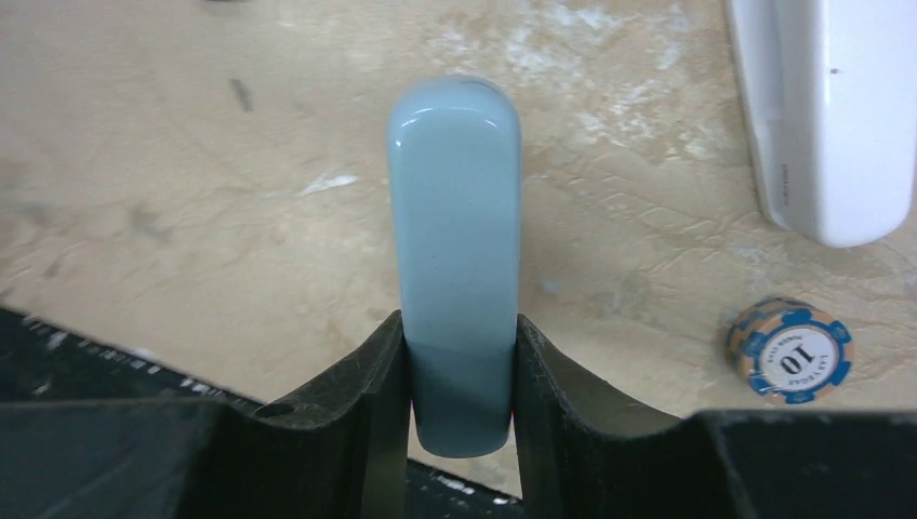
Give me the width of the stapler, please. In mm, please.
27
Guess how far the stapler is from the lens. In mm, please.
99
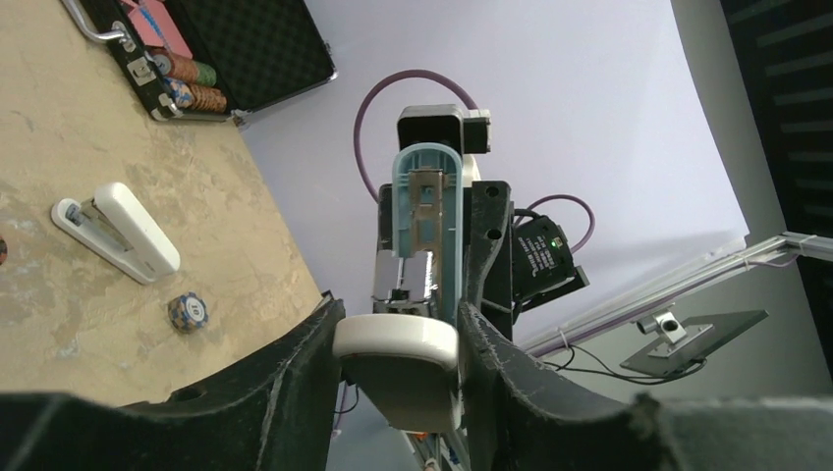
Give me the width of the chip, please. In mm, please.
38
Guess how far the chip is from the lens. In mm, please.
428
